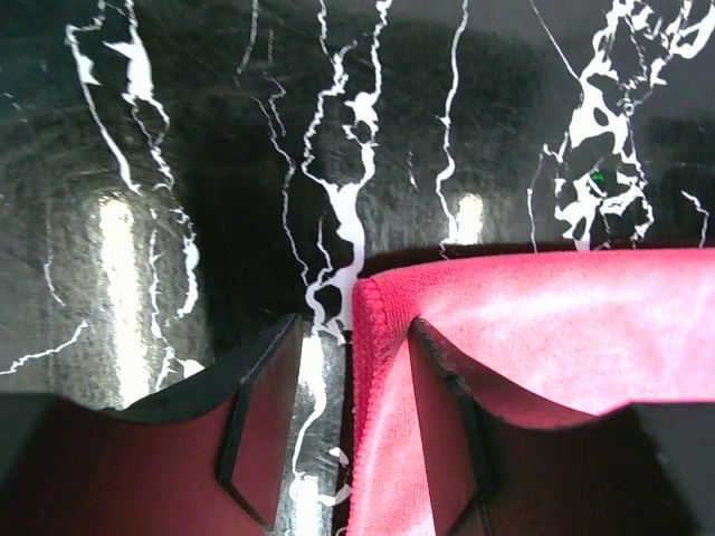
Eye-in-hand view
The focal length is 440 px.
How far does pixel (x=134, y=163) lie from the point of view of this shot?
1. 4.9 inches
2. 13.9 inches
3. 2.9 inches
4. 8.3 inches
1
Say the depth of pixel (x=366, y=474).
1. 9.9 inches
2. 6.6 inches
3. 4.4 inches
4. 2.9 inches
2
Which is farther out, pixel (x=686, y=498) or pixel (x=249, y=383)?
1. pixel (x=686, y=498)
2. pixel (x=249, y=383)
2
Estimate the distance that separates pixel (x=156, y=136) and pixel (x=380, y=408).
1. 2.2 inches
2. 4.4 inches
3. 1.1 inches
2
